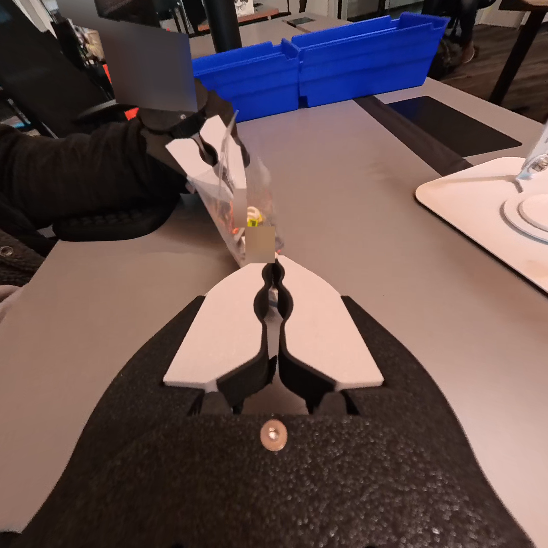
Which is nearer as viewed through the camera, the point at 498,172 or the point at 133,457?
the point at 133,457

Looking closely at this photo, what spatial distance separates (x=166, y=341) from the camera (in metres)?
0.076

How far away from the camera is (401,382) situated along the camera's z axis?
64 millimetres

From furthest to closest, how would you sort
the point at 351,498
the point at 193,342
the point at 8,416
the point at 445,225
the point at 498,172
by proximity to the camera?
the point at 498,172 → the point at 445,225 → the point at 8,416 → the point at 193,342 → the point at 351,498

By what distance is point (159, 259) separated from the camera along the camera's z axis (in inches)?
11.35

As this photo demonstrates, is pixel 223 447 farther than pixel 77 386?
No

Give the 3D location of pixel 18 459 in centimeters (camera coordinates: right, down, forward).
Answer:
(-19.0, 13.8, 17.1)

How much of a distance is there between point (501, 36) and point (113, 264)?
5554 mm

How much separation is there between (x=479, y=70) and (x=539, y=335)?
152.34 inches

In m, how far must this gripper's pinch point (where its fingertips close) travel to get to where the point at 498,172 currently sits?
0.341

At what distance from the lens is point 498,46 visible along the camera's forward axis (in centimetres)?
296.4

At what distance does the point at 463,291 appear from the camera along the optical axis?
0.204 metres

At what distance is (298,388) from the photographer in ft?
0.240

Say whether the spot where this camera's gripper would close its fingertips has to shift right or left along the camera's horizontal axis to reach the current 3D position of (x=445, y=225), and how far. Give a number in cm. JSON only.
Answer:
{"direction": "right", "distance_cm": 19.0}

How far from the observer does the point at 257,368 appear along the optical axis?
2.75 inches

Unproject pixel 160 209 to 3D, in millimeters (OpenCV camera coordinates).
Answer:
(-166, -95, 336)

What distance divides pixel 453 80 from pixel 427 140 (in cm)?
327.8

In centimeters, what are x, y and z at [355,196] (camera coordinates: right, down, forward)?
(11.0, -10.5, 31.0)

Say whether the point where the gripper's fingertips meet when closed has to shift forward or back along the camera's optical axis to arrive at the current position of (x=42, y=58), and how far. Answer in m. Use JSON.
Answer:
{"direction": "forward", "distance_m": 0.691}

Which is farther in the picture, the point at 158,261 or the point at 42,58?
the point at 42,58

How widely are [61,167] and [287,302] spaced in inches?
15.72

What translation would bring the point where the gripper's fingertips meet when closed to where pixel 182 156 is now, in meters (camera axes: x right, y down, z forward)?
(-0.089, -0.105, 0.080)

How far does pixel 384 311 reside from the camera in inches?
7.97

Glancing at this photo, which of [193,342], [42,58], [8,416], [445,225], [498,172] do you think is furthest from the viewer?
[42,58]

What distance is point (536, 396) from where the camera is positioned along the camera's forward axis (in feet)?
0.495

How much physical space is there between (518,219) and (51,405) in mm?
466

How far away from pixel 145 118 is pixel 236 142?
94 mm
